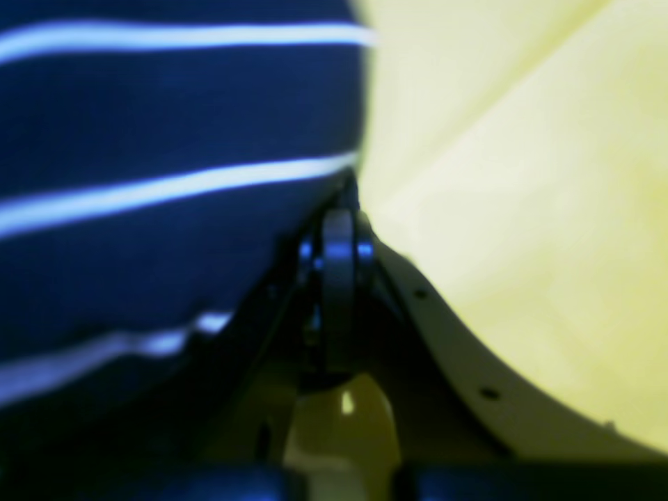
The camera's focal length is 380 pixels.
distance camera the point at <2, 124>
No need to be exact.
approx. 0.13 meters

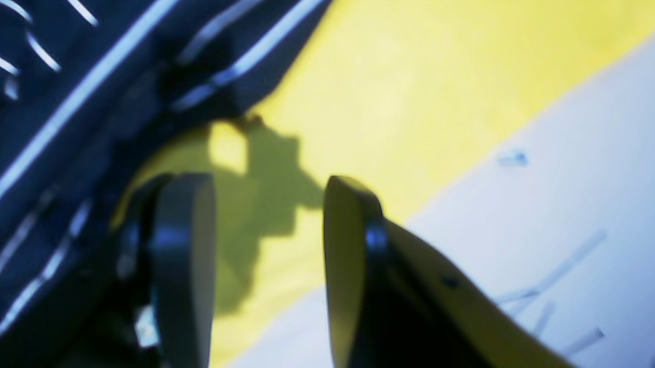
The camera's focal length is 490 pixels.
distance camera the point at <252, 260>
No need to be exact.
approx. 0.34 meters

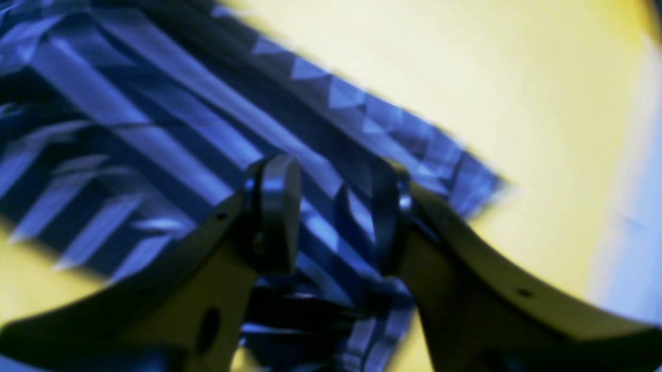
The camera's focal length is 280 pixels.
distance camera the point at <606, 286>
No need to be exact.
approx. 0.31 meters

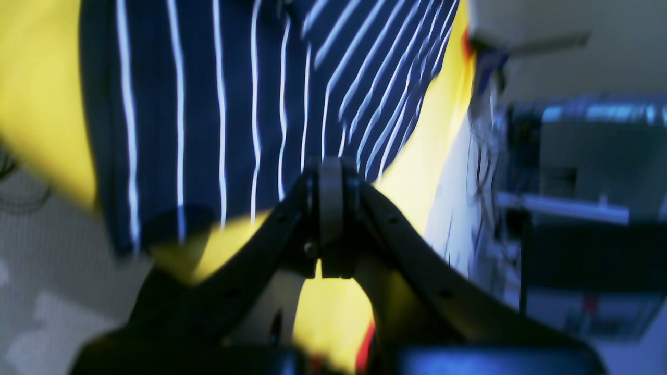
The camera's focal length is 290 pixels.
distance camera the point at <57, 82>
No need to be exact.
approx. 0.13 meters

